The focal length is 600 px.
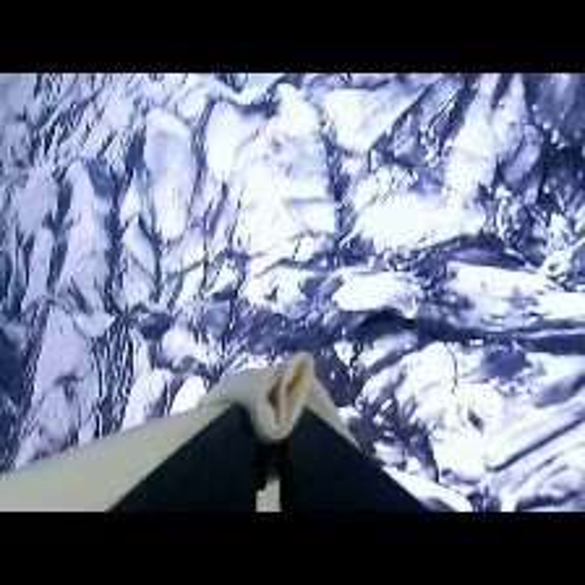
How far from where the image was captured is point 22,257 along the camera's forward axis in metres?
0.315

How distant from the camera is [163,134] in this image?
0.291 meters

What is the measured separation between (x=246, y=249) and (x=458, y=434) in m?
0.123

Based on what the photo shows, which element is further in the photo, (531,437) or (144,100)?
(144,100)

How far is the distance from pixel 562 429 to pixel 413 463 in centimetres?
5.9

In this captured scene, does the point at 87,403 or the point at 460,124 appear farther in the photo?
the point at 87,403

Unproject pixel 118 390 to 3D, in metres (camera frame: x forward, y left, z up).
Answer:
(0.299, 0.068, -0.033)

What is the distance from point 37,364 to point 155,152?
0.409ft

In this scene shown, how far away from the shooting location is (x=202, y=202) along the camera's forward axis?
0.285 metres

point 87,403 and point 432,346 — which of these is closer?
point 432,346

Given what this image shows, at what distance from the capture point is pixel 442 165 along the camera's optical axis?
252mm

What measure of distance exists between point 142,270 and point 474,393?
16.3 cm

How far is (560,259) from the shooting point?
0.239 meters

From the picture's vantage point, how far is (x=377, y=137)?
260 millimetres

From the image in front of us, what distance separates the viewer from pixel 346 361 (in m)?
0.265

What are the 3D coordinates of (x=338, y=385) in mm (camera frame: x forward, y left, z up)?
(266, -37, -27)

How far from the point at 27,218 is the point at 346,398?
189 mm

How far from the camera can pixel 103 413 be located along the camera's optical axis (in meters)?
0.302

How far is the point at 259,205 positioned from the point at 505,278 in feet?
0.363

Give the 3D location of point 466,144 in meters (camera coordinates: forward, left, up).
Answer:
(0.249, -0.088, 0.075)

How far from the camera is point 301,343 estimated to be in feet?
0.887
